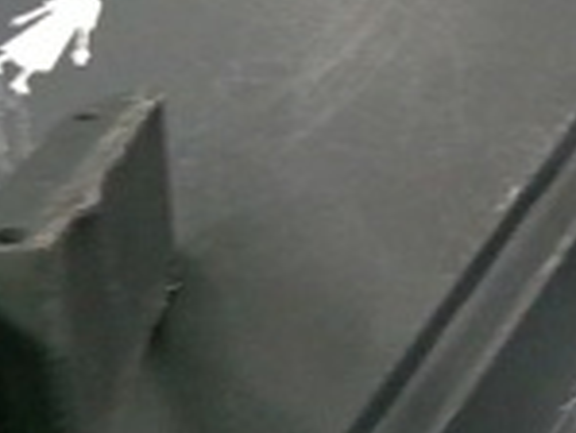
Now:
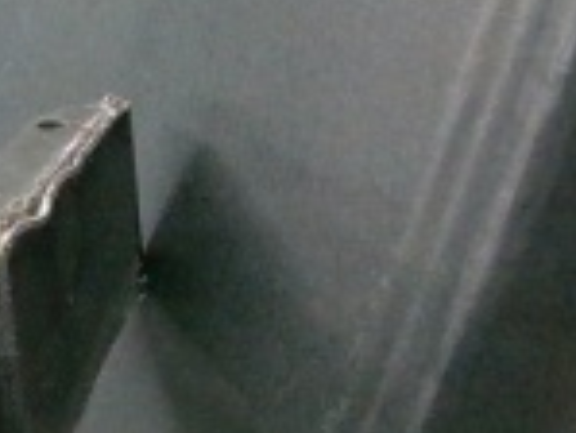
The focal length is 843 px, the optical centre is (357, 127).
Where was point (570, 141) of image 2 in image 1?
moved
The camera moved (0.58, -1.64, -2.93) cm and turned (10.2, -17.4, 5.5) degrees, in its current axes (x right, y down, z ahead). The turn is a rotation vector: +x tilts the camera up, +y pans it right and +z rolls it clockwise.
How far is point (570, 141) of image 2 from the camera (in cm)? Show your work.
Same point in image 1: it moved, so can't triangulate
Depth by eye: about 6.4 cm
